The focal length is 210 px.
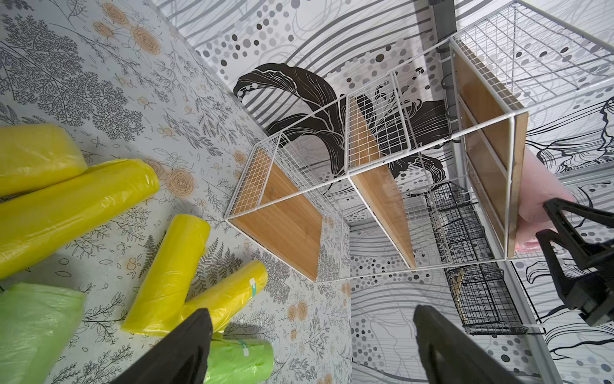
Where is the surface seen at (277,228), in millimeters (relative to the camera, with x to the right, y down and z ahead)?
(-74, 73, 483)

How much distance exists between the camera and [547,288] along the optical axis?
0.536 m

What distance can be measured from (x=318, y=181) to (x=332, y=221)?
0.138 meters

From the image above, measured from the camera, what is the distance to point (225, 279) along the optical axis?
0.323 meters

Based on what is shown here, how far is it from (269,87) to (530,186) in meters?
0.493

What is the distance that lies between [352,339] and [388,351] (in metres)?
0.120

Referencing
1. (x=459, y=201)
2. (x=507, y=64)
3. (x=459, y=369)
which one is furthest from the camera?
(x=459, y=201)

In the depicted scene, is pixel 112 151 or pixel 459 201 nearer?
pixel 112 151

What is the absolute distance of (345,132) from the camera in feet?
1.054

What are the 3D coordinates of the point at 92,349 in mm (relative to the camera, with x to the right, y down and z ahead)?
(-220, 147, 218)

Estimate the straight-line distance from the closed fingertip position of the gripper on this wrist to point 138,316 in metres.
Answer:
0.233

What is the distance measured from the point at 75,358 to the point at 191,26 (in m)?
0.499

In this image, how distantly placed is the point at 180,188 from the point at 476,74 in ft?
1.391

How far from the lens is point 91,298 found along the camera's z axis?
8.86 inches

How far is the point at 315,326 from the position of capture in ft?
1.734

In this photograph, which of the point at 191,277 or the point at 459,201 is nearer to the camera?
the point at 191,277

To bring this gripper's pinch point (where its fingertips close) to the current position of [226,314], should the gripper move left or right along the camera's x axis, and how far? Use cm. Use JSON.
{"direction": "left", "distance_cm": 11.5}

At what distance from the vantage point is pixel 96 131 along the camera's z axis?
26.3 cm

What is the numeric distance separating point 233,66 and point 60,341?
477 mm

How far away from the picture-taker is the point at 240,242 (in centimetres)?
40.4

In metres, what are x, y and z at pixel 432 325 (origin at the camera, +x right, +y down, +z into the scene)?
(0.045, 0.046, 0.081)

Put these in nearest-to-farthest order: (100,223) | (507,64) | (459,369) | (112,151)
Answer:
(459,369)
(100,223)
(112,151)
(507,64)

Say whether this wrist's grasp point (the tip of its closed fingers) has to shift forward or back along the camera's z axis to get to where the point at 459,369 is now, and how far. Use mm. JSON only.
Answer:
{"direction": "back", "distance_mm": 28}

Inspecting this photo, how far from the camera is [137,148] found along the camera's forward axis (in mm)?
296

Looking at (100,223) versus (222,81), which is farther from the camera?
(222,81)

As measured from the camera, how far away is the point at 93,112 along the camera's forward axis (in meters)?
0.265

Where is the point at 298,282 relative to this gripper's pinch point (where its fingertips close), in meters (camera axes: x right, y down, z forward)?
(-0.030, 0.149, 0.422)
